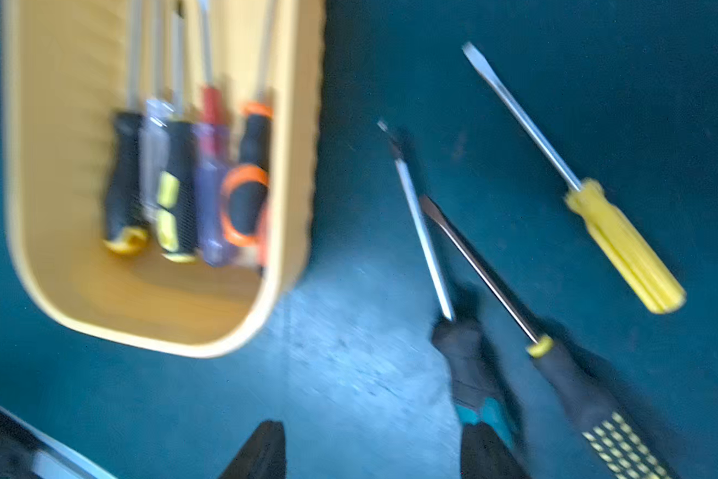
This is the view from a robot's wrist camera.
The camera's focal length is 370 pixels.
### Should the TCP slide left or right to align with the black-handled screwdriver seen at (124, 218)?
Pretty sure it's left.

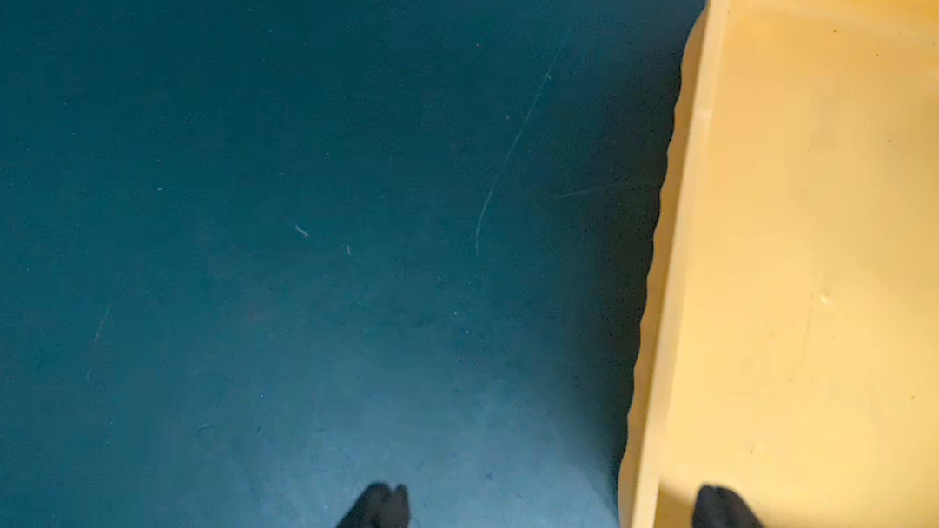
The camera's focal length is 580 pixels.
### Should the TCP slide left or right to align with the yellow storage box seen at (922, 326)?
Pretty sure it's right.

